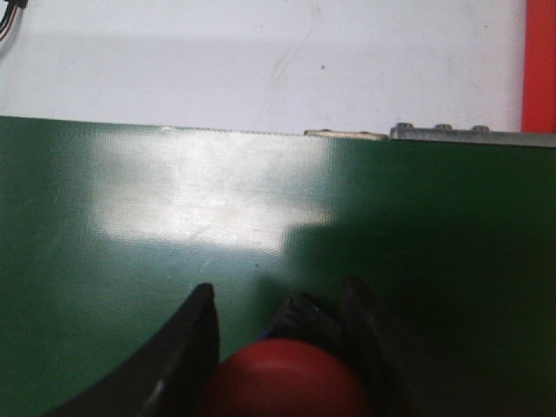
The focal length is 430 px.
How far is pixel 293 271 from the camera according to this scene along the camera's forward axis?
0.529ft

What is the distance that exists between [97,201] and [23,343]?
0.205ft

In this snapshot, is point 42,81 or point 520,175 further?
point 42,81

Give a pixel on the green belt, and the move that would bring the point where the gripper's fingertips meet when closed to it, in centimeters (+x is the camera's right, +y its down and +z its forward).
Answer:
[131, 226], offset (-6.0, -2.1, 5.5)

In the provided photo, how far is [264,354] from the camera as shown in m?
0.094

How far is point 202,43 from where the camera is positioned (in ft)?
0.840

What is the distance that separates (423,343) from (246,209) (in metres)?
0.097

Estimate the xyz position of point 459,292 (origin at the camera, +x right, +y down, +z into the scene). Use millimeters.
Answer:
(66, 33, 154)

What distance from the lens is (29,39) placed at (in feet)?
0.890

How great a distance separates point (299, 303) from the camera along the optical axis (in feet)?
0.510

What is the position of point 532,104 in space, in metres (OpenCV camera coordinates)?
(0.117, -0.043, 0.197)

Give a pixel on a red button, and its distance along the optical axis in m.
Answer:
(287,377), 0.088 m

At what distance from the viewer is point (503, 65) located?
231 millimetres

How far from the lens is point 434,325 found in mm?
153

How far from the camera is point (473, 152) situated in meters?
0.158

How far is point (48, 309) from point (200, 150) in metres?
0.087

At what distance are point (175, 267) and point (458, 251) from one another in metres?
0.106

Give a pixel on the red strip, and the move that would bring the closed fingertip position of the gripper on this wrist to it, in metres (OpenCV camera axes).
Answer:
[540,61], offset (0.119, -0.095, 0.082)

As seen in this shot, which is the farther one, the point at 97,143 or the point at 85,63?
the point at 85,63

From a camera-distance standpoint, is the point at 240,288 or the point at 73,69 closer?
the point at 240,288
